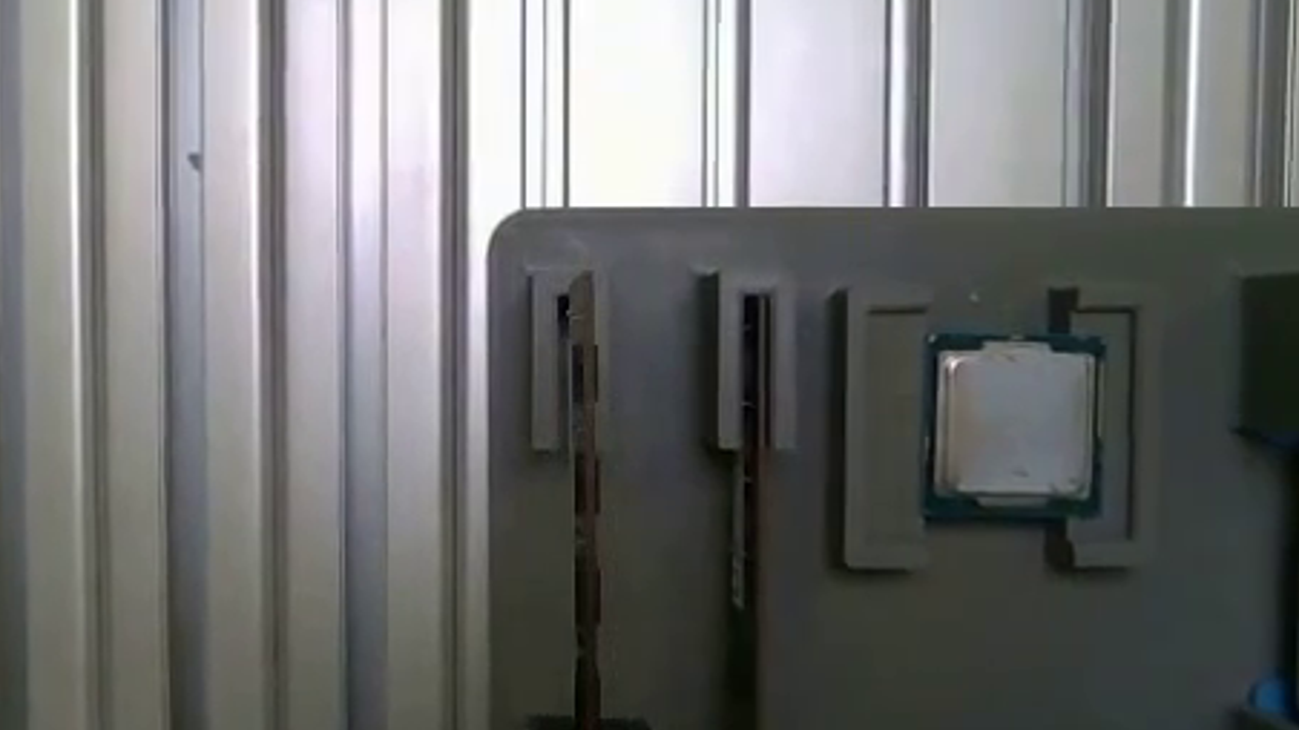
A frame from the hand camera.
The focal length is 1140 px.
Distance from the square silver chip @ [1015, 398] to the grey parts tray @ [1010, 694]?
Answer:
Looks like 0.066 m.
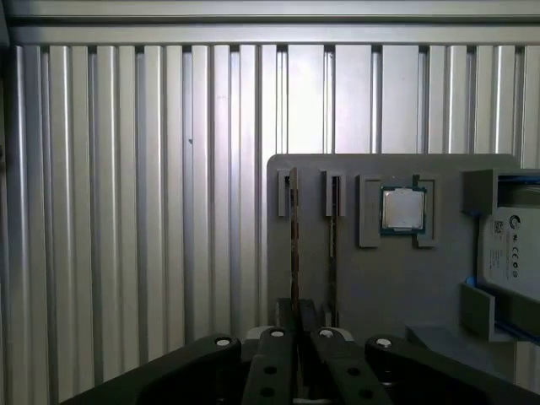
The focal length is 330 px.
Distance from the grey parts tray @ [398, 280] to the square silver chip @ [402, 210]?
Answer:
Looks like 0.060 m.
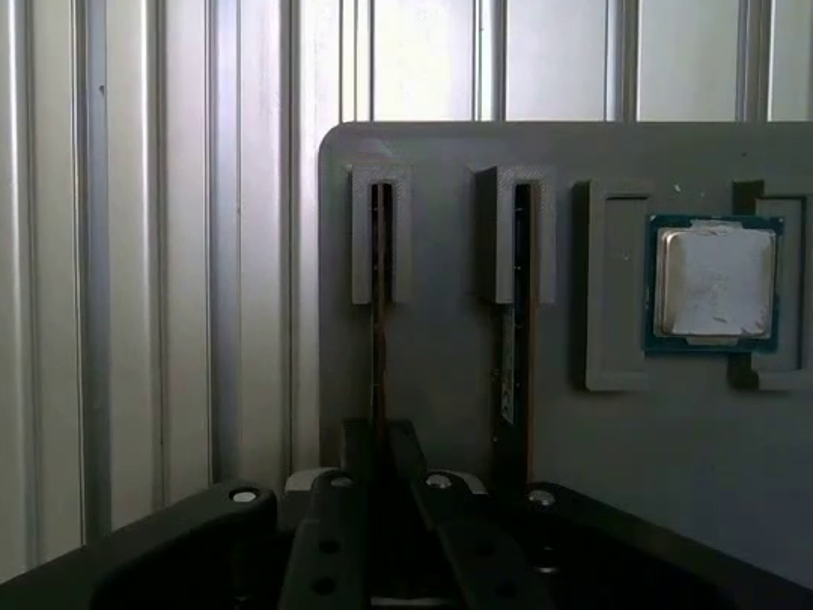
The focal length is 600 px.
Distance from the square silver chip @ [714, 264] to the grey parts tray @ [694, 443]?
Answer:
Looks like 0.055 m.
